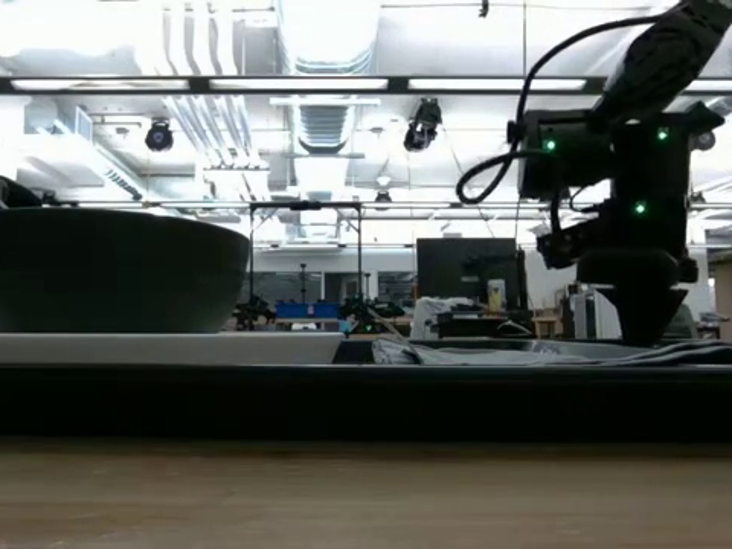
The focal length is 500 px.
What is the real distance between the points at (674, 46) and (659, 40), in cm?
1.3
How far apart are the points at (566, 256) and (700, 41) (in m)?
0.194
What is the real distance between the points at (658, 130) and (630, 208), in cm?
6.4
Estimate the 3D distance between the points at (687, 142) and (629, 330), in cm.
15.9
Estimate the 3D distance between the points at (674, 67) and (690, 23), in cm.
4.2
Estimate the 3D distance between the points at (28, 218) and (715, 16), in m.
0.596
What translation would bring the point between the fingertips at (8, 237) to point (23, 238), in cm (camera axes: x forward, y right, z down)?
1.0, 0.4, 0.0
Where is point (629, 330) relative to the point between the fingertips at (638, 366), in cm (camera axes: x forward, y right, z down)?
-0.9, -1.4, -3.3
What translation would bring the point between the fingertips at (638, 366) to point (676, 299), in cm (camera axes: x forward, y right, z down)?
-4.1, 0.3, -6.0
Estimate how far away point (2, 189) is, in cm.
38.1
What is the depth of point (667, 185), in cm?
39.9
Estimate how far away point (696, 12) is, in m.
0.407
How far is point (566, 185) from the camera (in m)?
0.435
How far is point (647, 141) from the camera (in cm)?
40.2
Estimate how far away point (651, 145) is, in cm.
40.1
